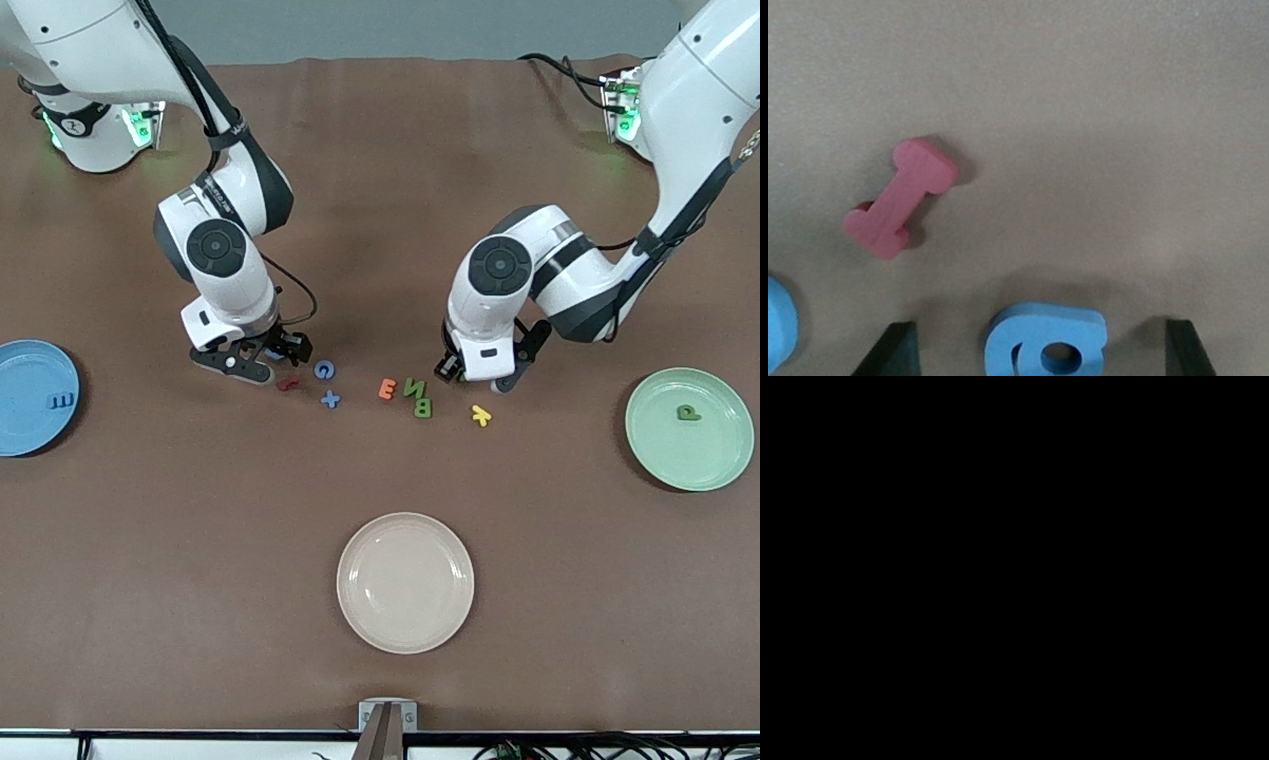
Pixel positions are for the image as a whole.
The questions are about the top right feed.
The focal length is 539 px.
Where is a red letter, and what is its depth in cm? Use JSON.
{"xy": [903, 200], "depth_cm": 14.2}
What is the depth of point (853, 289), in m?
0.15
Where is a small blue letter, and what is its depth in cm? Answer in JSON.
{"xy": [1046, 347], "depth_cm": 15.5}
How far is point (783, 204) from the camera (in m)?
0.15
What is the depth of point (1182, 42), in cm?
14.4
